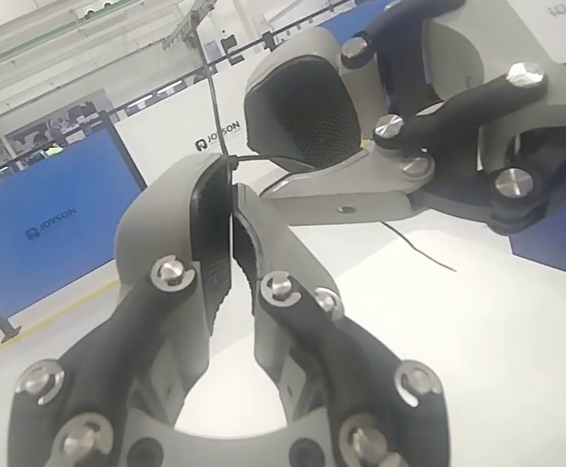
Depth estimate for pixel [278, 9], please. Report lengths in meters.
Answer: 6.11 m
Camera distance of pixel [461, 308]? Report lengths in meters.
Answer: 0.51 m
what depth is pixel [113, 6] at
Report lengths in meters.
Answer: 5.27 m
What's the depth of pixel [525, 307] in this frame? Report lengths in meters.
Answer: 0.47 m
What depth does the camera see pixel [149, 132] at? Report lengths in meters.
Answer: 2.77 m
